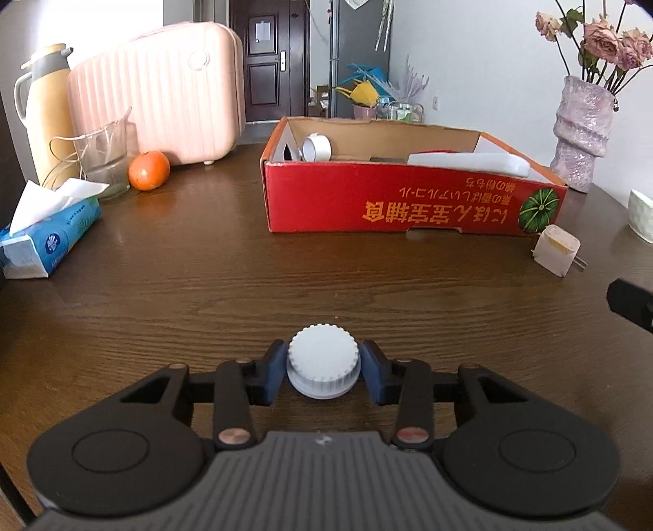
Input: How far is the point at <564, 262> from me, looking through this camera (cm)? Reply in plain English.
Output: The distance between the lens and the point at <564, 262> is 22.8 centimeters.
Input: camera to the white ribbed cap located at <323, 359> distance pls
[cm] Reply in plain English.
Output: From the lens, the white ribbed cap located at <323, 359> is about 13.8 centimeters away.
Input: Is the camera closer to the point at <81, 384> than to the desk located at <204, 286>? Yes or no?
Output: Yes
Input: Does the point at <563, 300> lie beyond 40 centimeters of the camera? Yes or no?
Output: No
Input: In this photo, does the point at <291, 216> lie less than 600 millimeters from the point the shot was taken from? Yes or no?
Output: Yes
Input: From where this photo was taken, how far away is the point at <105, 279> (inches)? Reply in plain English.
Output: The point at <105, 279> is at a depth of 8.9 inches.
